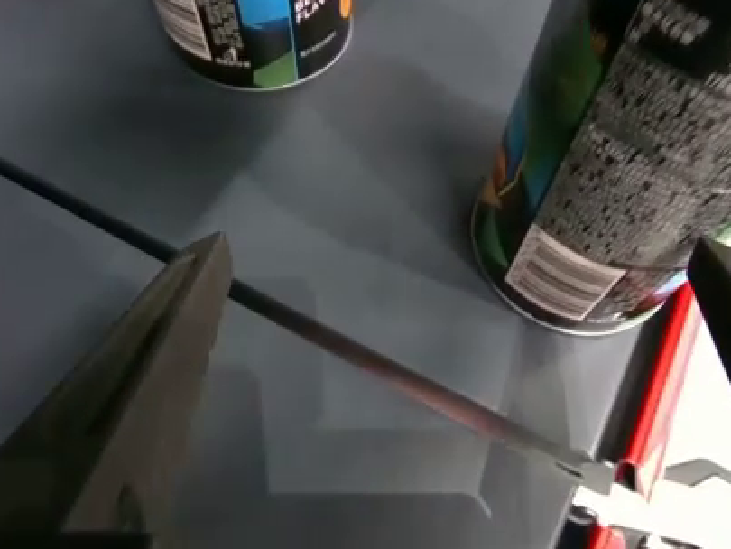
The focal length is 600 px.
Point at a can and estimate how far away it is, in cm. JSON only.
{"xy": [253, 2], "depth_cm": 17.7}
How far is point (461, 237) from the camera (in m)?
0.189
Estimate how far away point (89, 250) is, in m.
0.181
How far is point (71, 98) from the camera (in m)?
0.203
